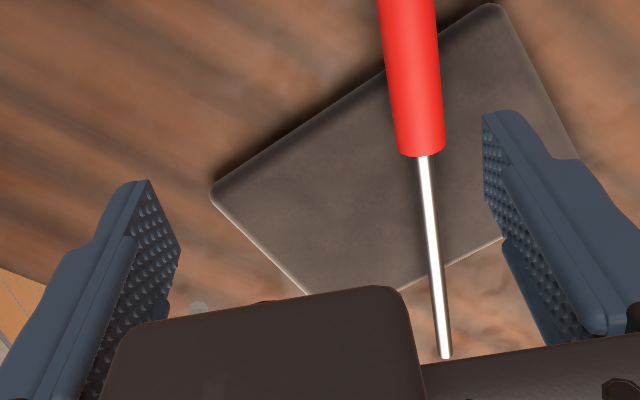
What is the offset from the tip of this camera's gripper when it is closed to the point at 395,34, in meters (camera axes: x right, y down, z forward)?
(0.031, -0.065, 0.063)

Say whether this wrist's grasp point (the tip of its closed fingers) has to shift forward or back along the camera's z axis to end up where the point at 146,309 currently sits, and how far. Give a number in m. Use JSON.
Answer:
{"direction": "back", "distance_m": 0.022}

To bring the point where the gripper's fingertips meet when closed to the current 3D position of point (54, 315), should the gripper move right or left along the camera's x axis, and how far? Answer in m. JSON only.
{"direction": "left", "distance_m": 0.055}

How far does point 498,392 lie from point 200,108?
240 millimetres

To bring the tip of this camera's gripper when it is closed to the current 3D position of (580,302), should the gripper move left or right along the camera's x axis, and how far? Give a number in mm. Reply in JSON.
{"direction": "right", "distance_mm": 44}

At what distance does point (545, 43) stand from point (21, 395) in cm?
26.1

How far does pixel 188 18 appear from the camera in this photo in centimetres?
25.3

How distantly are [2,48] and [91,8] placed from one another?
0.051 m

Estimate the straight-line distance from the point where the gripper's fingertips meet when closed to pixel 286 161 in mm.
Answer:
124

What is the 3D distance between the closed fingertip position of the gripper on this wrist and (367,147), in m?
0.123

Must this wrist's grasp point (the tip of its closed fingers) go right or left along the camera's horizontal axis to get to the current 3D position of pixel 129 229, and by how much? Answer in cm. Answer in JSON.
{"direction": "left", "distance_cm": 4.9}

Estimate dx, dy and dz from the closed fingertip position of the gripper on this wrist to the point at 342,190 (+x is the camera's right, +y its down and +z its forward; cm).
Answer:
(1.2, -0.1, 13.3)

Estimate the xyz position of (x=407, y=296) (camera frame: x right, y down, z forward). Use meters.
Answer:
(0.059, 0.065, 0.361)

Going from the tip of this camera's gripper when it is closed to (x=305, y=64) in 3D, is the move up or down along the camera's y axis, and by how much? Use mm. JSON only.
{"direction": "up", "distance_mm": 64}

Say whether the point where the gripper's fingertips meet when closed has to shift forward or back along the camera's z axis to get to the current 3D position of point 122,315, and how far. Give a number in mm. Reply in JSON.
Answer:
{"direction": "back", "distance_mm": 33}

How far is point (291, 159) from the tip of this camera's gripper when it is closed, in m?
0.124

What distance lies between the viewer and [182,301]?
0.359 metres

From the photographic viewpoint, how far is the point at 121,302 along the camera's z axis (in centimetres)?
12.4

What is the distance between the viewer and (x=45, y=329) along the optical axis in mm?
108

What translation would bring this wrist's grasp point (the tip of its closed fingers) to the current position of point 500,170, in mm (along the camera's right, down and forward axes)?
(46, -4, -24)
